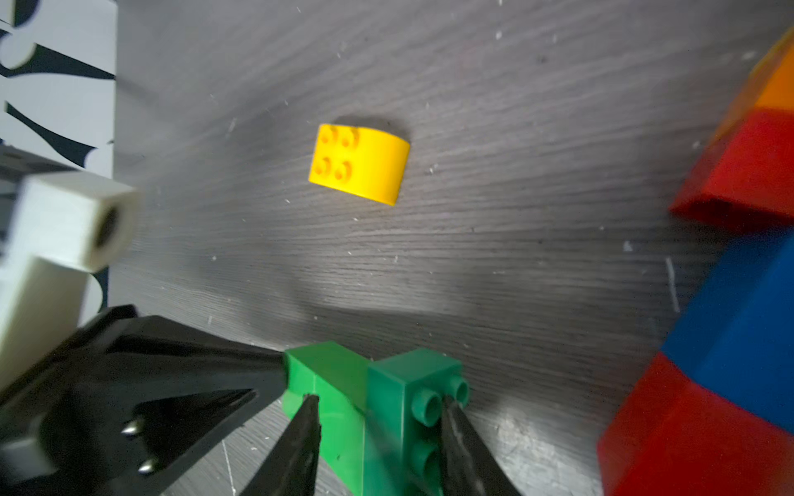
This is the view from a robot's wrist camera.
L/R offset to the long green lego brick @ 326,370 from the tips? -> Left by 3 cm
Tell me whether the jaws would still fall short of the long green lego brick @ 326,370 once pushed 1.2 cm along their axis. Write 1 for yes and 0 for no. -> 1
